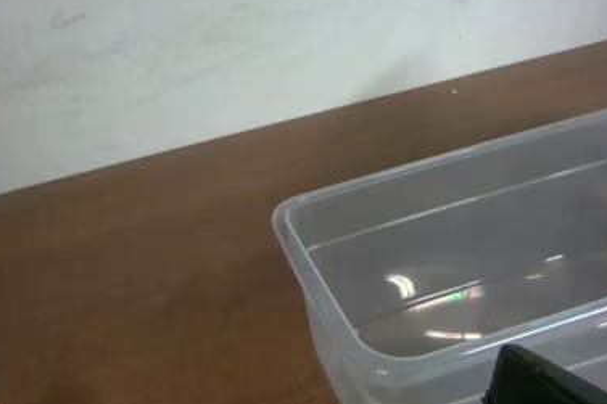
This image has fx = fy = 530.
If the robot shifts sideways to the camera's left, does it go away from or toward the box at x=520, y=240?
Options: away from | toward
away from
In an upside-down mirrored copy of this picture, flipped only top to bottom, which half holds the part of the box at x=520, y=240: left or right?
Options: right | left
right
